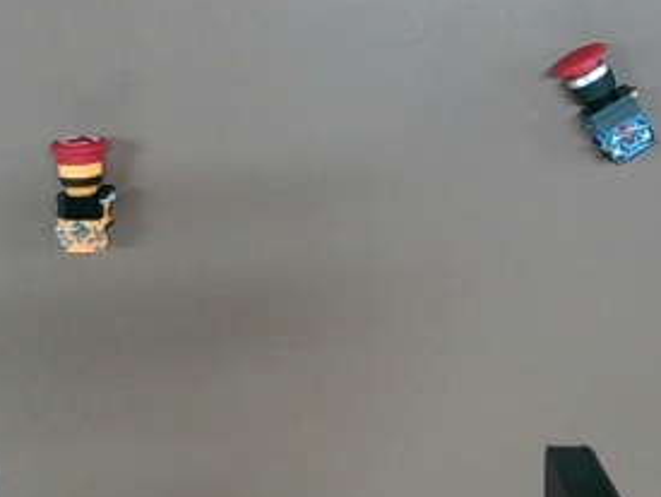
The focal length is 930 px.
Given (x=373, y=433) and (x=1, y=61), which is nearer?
(x=1, y=61)

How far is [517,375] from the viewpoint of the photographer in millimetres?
686

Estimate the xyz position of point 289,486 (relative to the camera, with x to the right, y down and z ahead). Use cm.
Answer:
(-3.0, 17.3, 71.2)

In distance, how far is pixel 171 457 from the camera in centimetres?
70.9

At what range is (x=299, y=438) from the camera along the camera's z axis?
70.3cm

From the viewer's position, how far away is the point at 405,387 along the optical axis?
691mm

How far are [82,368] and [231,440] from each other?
12.1 centimetres

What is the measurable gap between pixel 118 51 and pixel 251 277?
185 millimetres

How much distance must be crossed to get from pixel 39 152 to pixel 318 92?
20.3 centimetres

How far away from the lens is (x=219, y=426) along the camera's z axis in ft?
2.304

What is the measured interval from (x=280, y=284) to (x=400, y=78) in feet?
0.559

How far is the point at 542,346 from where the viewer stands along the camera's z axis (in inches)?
26.80

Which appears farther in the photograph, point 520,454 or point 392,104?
point 520,454

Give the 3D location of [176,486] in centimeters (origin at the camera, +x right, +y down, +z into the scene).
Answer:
(-11.4, 17.4, 71.4)

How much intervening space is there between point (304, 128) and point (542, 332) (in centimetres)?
22.4

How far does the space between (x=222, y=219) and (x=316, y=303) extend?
9.0 centimetres

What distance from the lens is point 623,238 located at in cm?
66.0

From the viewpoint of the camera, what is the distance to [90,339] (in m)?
0.690

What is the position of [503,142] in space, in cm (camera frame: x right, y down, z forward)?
(12.1, -7.5, 64.7)

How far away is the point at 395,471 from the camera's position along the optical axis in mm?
706

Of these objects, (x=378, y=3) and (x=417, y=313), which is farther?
(x=417, y=313)
